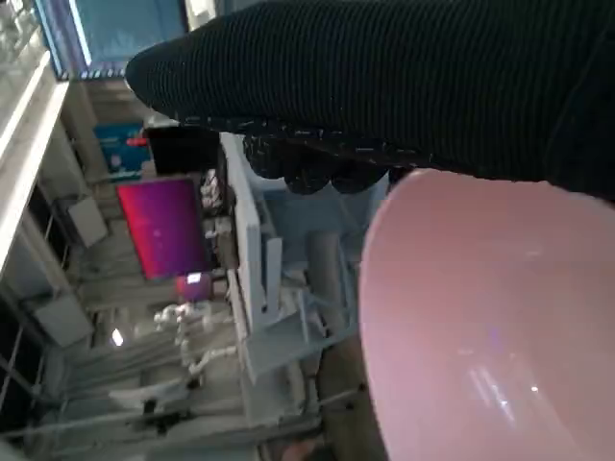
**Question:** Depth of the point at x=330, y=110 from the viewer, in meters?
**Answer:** around 0.064 meters

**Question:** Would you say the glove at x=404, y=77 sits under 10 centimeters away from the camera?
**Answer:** yes

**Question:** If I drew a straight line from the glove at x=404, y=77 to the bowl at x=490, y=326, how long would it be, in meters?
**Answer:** around 0.200 meters

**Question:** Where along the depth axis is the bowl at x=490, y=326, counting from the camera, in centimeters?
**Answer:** around 21.8 centimeters

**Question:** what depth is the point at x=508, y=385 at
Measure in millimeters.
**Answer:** around 214 millimeters

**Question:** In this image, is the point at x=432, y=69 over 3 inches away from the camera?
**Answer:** no

